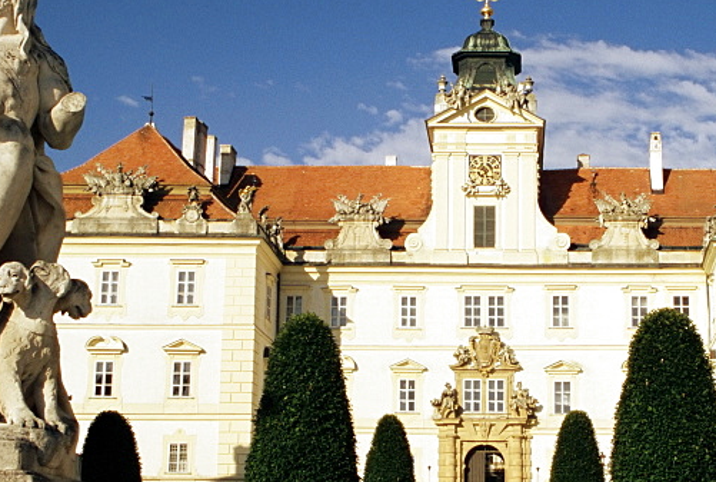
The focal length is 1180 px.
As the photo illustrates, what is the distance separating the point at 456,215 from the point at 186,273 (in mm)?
10204

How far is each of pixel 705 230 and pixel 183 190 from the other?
19.9 m

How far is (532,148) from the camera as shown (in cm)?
4484

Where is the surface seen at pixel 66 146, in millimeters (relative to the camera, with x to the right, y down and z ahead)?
(-1625, -526, 6848)

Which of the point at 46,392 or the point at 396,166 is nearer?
the point at 46,392

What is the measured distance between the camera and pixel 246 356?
4183cm

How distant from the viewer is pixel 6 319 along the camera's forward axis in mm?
6414

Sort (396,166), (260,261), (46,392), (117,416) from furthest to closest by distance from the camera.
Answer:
(396,166) → (260,261) → (117,416) → (46,392)

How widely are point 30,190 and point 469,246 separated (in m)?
38.5

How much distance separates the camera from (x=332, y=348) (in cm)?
2525

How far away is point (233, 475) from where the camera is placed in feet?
135

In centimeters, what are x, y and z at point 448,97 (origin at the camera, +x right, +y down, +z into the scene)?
(349, -550, 4573)

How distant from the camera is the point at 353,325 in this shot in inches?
1740

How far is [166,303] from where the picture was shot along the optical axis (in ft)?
140

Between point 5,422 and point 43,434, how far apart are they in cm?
28

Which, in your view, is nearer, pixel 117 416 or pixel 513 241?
pixel 117 416

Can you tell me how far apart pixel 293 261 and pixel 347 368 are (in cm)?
483

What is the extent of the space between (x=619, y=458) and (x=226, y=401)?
20574 mm

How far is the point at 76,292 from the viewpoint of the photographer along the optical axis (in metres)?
6.59

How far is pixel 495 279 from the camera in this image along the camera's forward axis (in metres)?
44.1

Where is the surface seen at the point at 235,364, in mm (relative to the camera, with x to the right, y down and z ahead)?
(-4266, 4310, 41894)

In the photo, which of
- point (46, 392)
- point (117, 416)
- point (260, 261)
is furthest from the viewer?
point (260, 261)
